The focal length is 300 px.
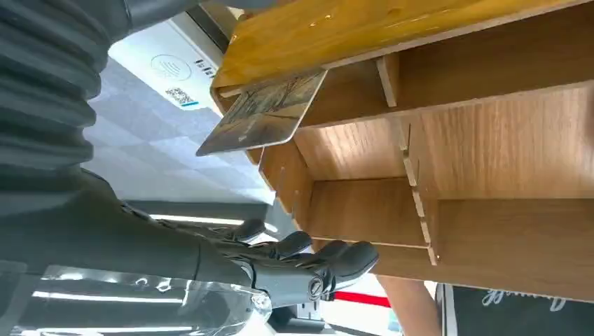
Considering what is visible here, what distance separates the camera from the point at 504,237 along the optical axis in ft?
0.656

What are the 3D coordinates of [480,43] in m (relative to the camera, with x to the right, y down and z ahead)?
(0.085, -0.059, 0.140)

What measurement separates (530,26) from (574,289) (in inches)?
5.80

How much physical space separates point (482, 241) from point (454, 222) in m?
0.022

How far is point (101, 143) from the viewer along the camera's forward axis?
2.692m

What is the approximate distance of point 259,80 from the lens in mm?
164

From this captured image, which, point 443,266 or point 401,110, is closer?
point 401,110

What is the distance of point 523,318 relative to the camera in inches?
24.87

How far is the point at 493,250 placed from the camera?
200 mm

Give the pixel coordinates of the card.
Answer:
(263, 113)

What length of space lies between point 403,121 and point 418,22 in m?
0.047

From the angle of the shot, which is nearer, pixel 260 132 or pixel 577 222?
pixel 260 132

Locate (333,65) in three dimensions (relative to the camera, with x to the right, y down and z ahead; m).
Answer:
(0.017, -0.048, 0.139)

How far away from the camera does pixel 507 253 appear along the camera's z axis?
0.195 m

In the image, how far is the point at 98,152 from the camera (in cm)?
293.7

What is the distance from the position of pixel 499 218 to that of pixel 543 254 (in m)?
0.032

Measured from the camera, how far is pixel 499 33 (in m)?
0.138

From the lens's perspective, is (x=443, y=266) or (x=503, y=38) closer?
(x=503, y=38)
